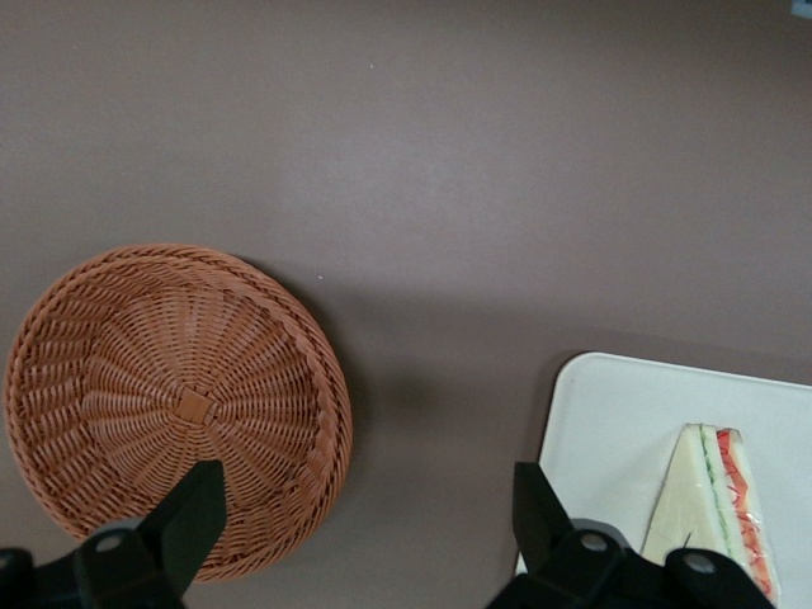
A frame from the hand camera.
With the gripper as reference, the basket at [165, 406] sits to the left.
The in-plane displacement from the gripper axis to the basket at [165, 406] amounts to 20.7 centimeters to the left and 8.0 centimeters down.
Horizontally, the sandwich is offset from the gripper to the right.
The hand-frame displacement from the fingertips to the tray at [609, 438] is 19.6 centimeters to the right, 11.0 centimeters down and 26.8 centimeters forward.
